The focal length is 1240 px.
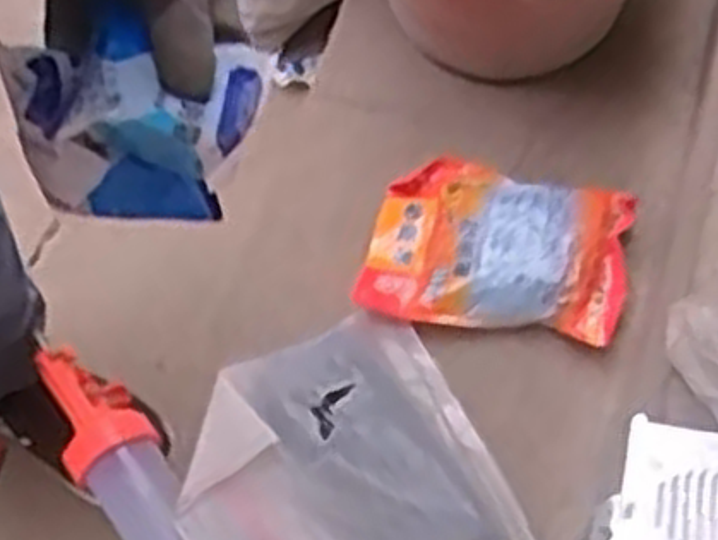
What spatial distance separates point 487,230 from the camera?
980mm

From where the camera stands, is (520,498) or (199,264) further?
(199,264)

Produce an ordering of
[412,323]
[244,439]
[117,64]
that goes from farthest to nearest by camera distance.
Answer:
[412,323] > [244,439] > [117,64]

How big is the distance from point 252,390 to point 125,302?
0.901 ft

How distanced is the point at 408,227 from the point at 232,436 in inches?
9.12

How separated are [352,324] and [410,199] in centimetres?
11.9

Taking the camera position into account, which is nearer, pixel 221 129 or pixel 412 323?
pixel 221 129

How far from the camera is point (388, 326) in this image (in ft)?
3.233

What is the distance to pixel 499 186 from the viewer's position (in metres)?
1.010

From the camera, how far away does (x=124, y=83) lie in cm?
51.8

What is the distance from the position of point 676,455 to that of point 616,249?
34.3cm

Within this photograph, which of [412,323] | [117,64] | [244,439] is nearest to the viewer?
[117,64]

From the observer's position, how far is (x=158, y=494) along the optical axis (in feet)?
2.921

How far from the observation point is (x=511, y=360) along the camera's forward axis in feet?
3.186

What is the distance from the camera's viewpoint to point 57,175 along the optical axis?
0.532 m

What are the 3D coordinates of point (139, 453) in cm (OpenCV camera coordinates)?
(-15.7, 13.2, 90.0)

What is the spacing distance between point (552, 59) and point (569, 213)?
213 millimetres

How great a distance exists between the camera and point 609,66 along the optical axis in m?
1.131

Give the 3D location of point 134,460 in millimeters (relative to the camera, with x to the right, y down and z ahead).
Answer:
(-161, 137, 901)

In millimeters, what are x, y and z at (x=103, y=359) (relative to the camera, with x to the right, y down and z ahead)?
(-230, 81, 1139)

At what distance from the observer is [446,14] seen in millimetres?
1131

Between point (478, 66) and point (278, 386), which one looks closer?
point (278, 386)

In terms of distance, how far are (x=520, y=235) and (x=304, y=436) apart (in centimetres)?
23.7
